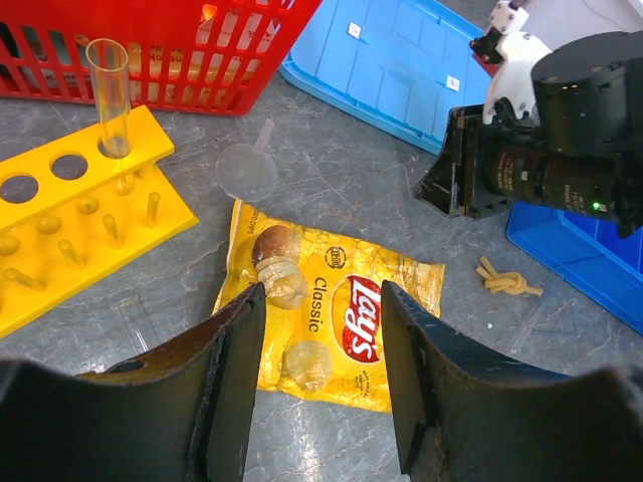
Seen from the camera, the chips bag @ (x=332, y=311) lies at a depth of 376 mm.
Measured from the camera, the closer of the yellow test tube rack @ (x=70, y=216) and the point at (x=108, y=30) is the point at (x=108, y=30).
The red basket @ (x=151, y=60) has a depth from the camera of 308 mm.
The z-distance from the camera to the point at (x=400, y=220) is 463 mm.
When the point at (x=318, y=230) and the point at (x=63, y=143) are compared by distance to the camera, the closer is the point at (x=63, y=143).
